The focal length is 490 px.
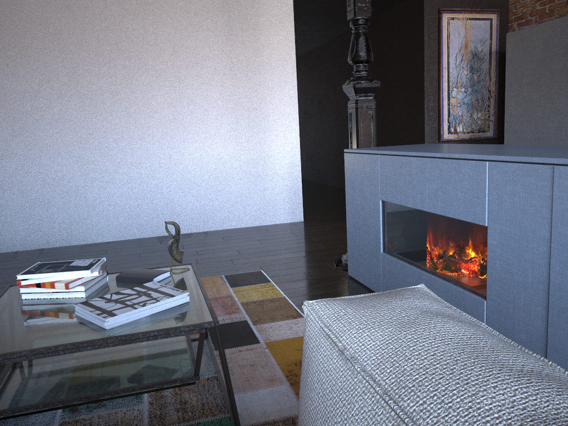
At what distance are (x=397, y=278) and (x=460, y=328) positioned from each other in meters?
1.89

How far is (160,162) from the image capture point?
16.0 ft

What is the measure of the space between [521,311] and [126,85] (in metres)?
4.09

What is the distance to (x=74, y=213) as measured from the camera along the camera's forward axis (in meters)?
4.73

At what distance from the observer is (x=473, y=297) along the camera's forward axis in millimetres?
1990

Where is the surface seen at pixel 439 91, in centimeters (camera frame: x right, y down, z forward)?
(176, -141, 558)

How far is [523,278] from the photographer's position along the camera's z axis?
5.64 ft

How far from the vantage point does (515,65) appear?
4741 mm

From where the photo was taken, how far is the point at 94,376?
1.64 meters

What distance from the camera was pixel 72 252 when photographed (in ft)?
14.7

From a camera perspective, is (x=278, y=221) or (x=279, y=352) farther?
(x=278, y=221)

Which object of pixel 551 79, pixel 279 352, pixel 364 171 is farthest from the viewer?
pixel 551 79

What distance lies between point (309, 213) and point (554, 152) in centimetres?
413

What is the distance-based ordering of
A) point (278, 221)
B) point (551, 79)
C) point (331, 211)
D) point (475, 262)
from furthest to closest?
point (331, 211), point (278, 221), point (551, 79), point (475, 262)

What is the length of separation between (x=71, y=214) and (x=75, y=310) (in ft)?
11.0

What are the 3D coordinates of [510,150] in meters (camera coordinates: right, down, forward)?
(0.94, -0.27, 2.04)

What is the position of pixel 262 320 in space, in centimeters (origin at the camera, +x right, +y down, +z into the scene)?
(-11, 54, 255)

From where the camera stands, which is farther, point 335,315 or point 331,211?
point 331,211

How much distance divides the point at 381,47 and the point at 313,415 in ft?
20.8

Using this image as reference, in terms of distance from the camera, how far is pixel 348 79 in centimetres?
751

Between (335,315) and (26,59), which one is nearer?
(335,315)

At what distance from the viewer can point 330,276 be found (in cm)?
329

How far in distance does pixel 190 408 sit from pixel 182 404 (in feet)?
0.15
